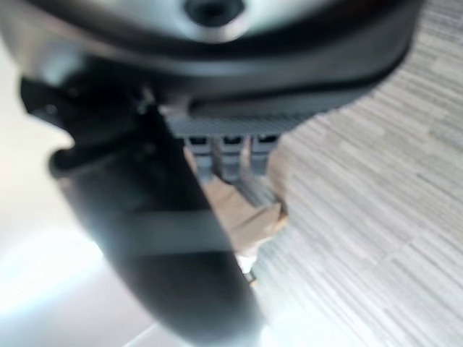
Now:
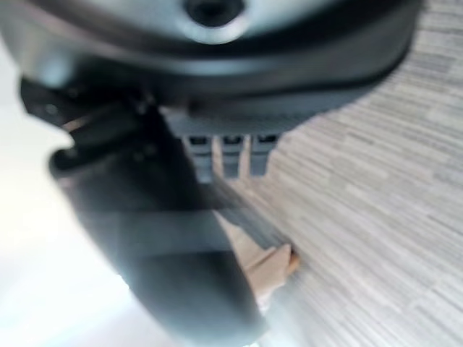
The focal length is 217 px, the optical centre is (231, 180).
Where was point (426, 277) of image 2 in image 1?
[405, 233]
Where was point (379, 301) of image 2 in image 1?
[358, 254]
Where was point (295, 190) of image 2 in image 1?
[289, 148]
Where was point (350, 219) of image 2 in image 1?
[340, 177]
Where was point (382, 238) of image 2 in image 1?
[368, 196]
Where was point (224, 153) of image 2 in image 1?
on the gripper
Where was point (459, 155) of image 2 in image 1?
[459, 111]
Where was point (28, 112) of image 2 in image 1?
on the gripper
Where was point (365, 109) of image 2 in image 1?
hidden
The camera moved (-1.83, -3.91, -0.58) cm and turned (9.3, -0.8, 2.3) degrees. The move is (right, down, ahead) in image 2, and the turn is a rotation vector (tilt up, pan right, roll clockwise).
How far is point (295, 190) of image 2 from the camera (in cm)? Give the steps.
Same point in image 1: (289, 148)
Lens distortion: small
With the camera's turn undone = (289, 148) rotated by (-9.3, 0.8, -2.3) degrees = (291, 181)
Disparity in y = 181 - 190 = -9 px, too small to triangulate
Depth by eye ≈ 97.2 cm
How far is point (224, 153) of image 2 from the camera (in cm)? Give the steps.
Same point in image 1: it moves with the camera, so can't triangulate
Depth by eye ≈ 15.7 cm
